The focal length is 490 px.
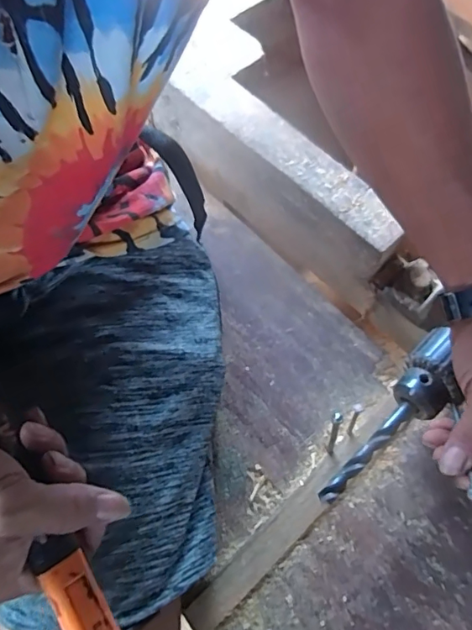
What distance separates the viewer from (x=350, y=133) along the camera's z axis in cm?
35.3

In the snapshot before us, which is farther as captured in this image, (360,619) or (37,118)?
(360,619)

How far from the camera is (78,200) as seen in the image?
11.04 inches

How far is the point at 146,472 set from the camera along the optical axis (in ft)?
1.152

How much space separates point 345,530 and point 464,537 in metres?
0.098

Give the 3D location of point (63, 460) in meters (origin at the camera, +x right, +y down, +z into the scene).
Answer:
(-0.103, 0.087, 0.294)

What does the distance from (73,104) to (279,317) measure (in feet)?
0.984

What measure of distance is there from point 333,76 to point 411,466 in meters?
0.324

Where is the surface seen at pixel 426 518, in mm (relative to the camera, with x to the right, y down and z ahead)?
(160, 172, 416)

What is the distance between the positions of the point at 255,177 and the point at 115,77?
0.326 meters

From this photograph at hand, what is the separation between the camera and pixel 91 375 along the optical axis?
0.347 metres

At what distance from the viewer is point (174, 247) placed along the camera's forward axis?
410 millimetres

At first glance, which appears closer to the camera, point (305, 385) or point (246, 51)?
point (305, 385)

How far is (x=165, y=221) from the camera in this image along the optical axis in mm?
397

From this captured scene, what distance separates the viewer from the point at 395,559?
404 mm

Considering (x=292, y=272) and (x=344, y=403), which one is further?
(x=292, y=272)

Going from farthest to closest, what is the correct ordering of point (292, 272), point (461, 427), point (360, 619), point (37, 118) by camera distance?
point (292, 272) > point (360, 619) > point (461, 427) > point (37, 118)

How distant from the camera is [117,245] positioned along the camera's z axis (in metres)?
0.353

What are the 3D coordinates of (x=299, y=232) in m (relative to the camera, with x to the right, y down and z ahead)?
(0.071, -0.092, 0.550)

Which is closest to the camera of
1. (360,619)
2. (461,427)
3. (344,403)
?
(461,427)

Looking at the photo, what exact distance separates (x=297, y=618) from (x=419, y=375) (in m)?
0.215

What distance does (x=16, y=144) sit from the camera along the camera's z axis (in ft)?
0.780

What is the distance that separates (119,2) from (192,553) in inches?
13.79
